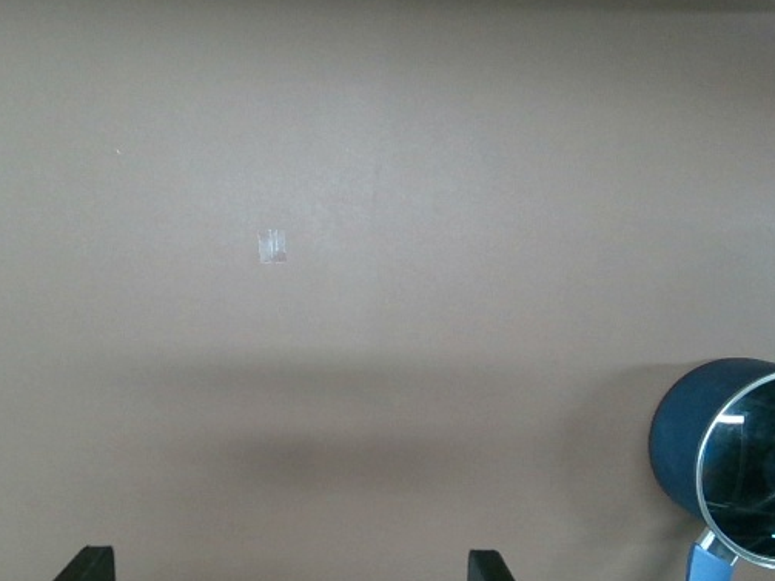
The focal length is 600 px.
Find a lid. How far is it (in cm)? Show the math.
Pixel: (760, 447)
Edge pixels: (758, 381), (758, 563)
Size in the image = 563 - 381 = 182 px
True size ≈ 15.3 cm
Distance = focal length × true size / size in the image = 600 × 15.3 / 182 = 50.4 cm
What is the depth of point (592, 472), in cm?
56.8
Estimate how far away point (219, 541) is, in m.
0.571
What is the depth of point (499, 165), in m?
0.534
